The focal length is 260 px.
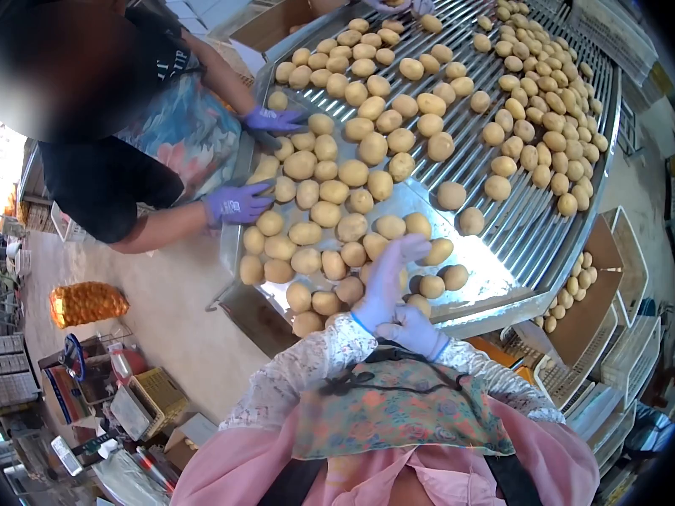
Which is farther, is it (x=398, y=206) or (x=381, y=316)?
(x=398, y=206)

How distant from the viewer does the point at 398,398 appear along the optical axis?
261mm

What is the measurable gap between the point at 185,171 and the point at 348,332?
0.39 metres

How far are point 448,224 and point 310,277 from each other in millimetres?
347

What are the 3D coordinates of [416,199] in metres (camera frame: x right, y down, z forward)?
(0.185, -0.123, 0.575)

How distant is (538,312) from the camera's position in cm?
47.1

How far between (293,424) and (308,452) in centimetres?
5.8

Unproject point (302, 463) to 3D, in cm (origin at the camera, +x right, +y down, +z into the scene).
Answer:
(-2.8, 18.9, 17.4)

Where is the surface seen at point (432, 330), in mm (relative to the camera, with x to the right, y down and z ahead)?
(161, 131, 405)

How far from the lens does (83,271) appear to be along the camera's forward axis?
1.54 metres

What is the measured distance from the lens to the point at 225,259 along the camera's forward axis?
1.919ft

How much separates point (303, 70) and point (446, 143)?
1.387 ft

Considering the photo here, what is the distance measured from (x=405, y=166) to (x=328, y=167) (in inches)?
6.63

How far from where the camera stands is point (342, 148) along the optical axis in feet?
2.00

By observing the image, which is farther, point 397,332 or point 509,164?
point 509,164

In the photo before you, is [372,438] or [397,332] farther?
[397,332]

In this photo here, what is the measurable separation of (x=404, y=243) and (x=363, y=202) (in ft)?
0.60

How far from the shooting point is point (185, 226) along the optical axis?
47.6 centimetres

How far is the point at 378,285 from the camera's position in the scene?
1.234ft

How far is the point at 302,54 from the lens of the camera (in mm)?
582

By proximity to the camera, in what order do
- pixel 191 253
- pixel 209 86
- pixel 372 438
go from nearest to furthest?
pixel 372 438, pixel 209 86, pixel 191 253

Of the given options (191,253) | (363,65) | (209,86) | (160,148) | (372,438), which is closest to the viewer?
(372,438)

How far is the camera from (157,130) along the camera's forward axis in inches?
11.95
